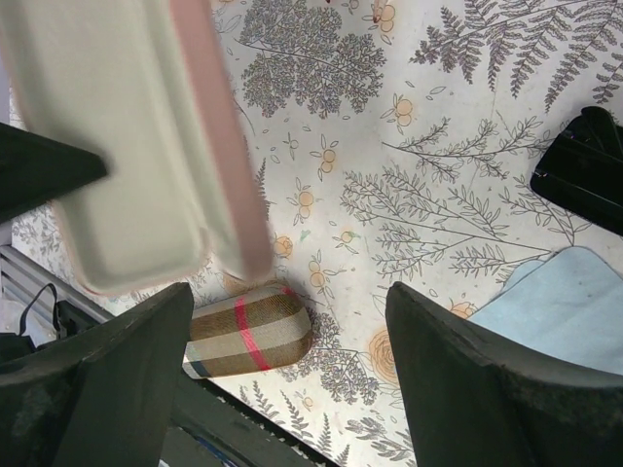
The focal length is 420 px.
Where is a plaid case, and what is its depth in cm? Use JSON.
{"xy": [252, 335], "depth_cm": 31.2}
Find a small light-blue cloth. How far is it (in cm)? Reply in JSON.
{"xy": [568, 308], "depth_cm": 22.3}
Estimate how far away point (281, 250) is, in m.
0.335
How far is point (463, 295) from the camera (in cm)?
25.6
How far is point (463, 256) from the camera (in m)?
0.252
